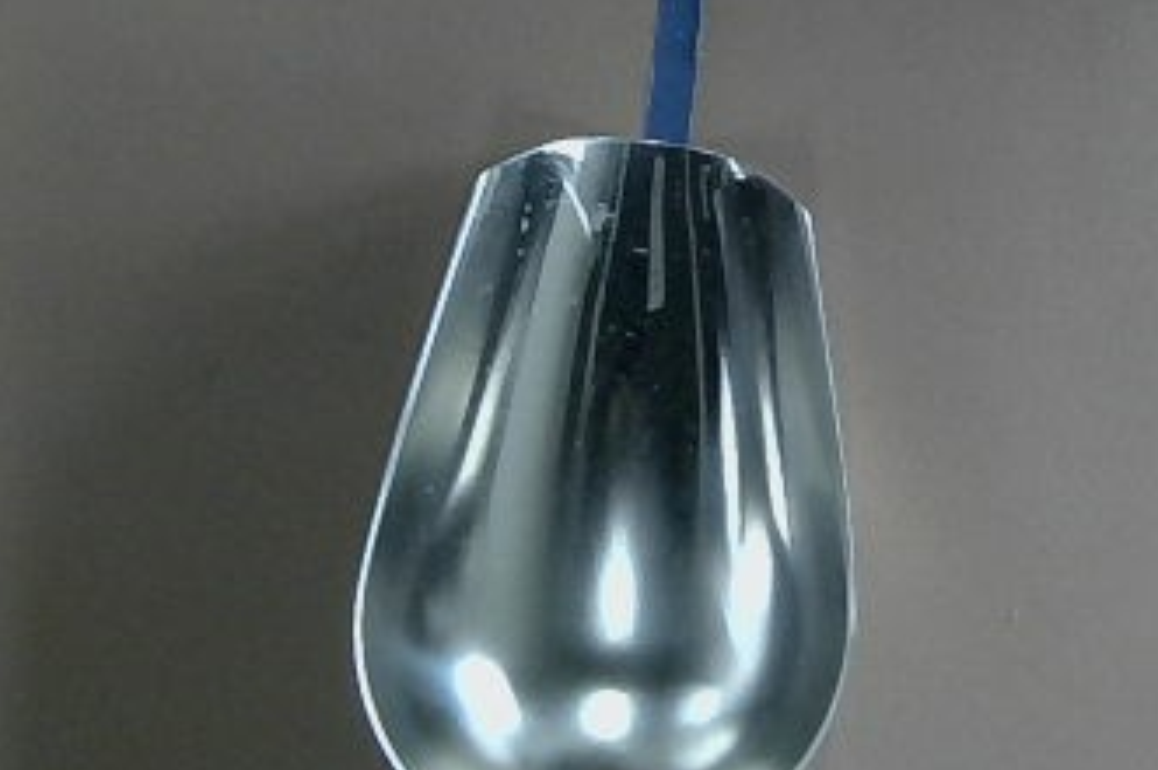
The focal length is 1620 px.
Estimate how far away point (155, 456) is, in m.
0.352
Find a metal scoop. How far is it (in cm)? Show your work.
Position in the image: (606, 568)
Edges: (366, 567), (837, 689)
Span in pixels = sqrt((837 - 366)**2 + (689 - 567)**2) = 487 px
Physical span ~ 9.7 cm
Distance from the camera = focal length * physical span / span in pixels = 1620 * 9.7 / 487 = 32.3 cm
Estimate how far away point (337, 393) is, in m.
0.354
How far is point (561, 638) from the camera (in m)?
0.323
